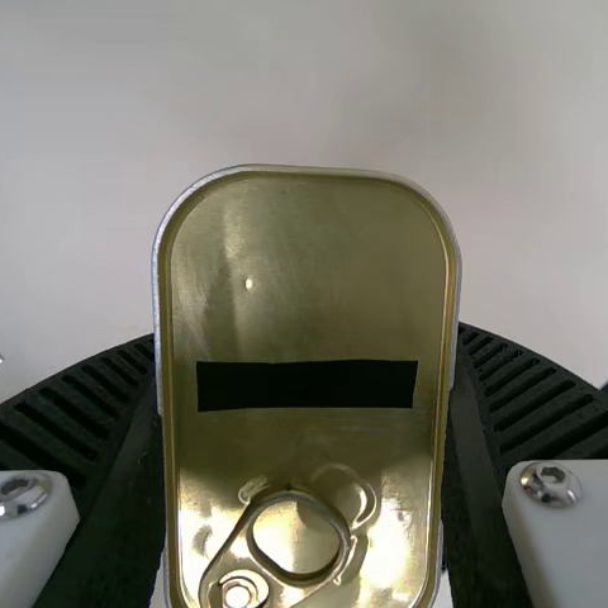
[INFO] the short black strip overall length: 1.6 inches
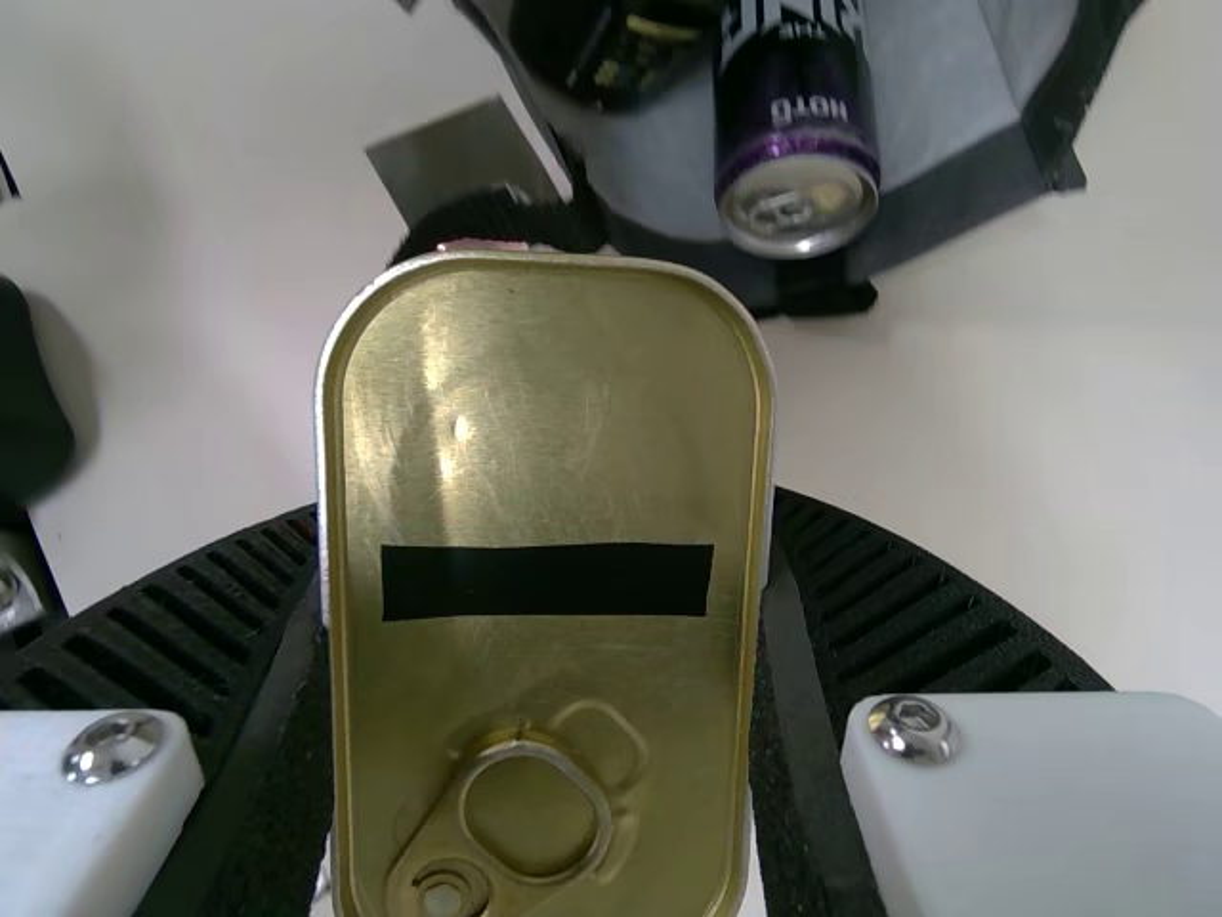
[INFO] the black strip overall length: 1.6 inches
